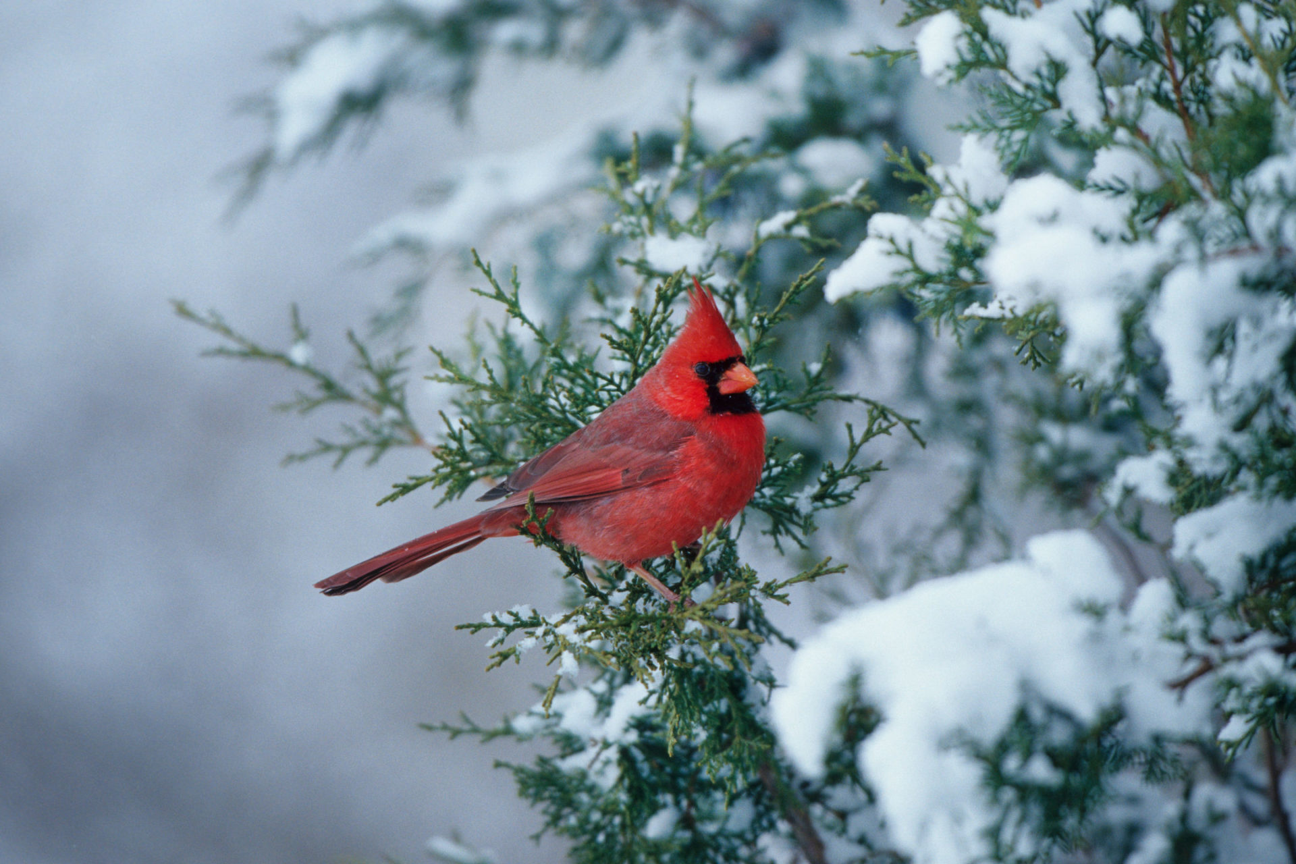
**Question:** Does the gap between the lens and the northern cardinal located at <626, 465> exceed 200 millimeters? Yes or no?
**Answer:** yes

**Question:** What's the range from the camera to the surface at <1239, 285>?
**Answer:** 33.6 centimeters

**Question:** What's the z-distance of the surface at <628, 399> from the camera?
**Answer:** 52.2 centimeters

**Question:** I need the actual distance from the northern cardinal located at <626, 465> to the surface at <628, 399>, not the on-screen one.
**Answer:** 3.0 centimeters

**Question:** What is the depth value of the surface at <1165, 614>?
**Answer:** 35.0 centimeters

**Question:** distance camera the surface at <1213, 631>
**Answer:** 36.2 centimeters

